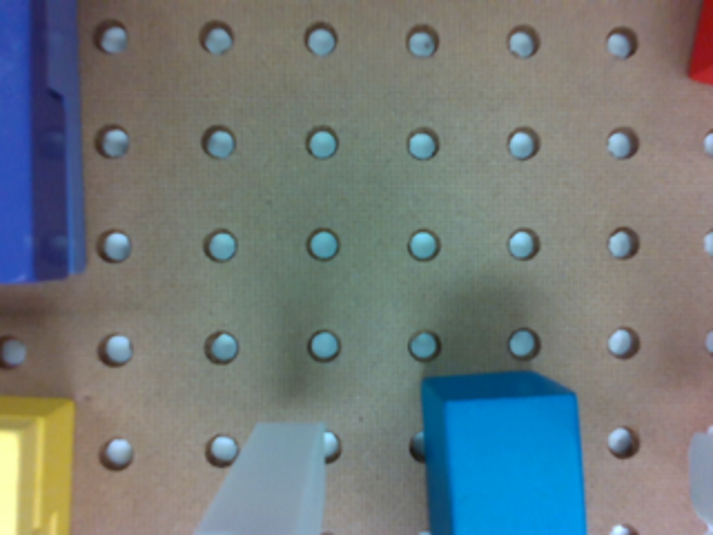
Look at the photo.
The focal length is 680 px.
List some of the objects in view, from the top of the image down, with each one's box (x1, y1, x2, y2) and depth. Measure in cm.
dark blue plastic block: [0, 0, 85, 283]; 14.2 cm
light blue block: [421, 372, 586, 535]; 14.3 cm
yellow plastic block: [0, 397, 76, 535]; 14.5 cm

